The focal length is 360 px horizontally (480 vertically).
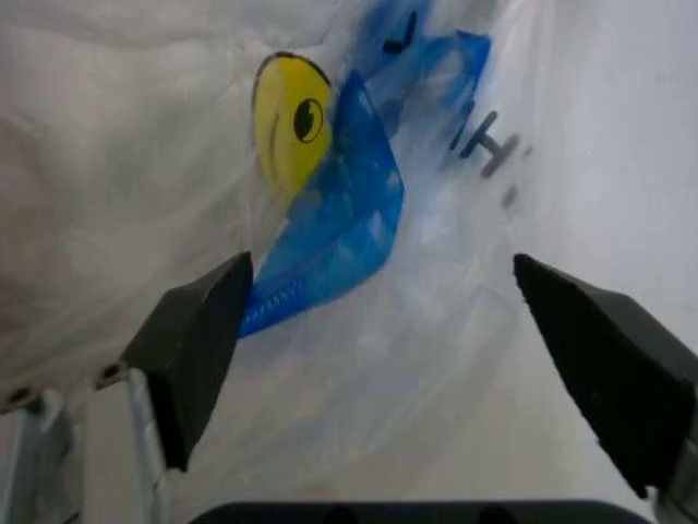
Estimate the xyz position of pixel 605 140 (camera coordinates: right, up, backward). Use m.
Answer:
(0.193, 0.069, -0.259)

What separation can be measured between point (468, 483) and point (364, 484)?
97 millimetres

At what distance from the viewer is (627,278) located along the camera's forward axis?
25.8 cm

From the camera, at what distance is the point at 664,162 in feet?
0.81

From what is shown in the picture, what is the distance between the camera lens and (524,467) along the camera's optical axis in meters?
0.30

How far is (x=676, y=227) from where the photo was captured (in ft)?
0.80

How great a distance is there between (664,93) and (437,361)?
0.729ft

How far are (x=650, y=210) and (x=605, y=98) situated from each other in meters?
0.07

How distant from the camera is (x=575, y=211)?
271 millimetres

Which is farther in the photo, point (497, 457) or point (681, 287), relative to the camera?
point (497, 457)

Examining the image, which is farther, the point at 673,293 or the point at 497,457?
the point at 497,457

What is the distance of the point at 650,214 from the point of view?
251 mm

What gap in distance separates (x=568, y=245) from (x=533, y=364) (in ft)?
0.25

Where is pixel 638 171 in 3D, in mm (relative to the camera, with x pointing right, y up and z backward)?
(212, 50, -252)

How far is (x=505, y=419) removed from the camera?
30.1 centimetres

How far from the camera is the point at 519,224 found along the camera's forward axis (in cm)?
28.7
